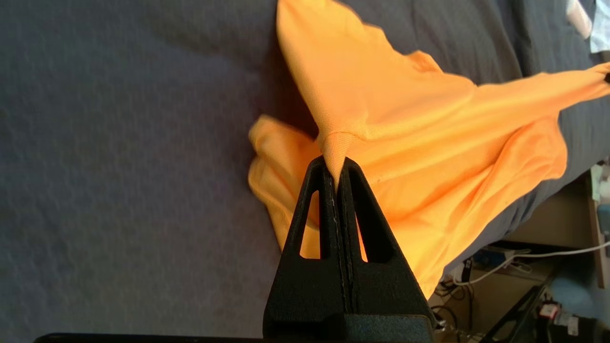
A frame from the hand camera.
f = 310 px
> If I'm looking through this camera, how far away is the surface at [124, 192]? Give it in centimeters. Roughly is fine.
14 cm.
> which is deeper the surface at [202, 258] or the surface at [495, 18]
The surface at [495, 18].
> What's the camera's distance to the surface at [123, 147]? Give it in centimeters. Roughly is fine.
14 cm.
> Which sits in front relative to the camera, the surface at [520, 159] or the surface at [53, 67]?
The surface at [53, 67].
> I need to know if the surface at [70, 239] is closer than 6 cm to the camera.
No.
